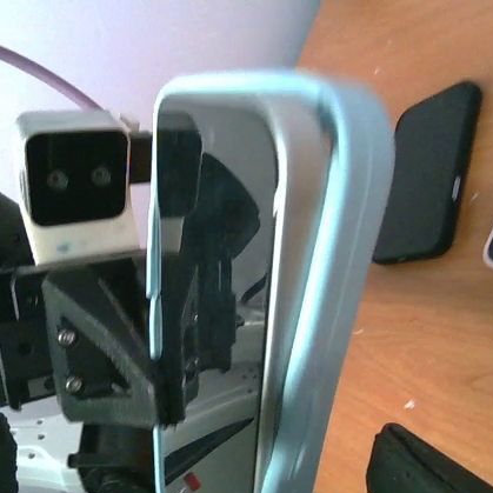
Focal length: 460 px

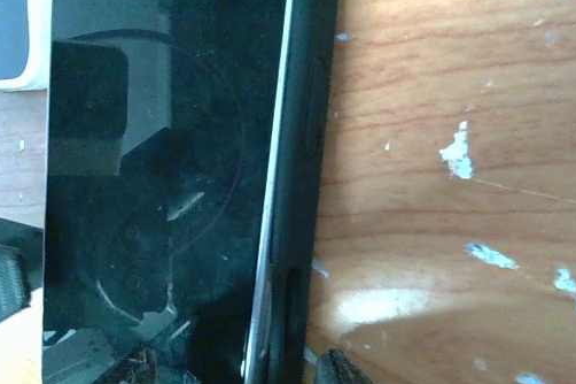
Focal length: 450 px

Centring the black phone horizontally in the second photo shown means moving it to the right.
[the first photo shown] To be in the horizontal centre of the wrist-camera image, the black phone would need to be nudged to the left.
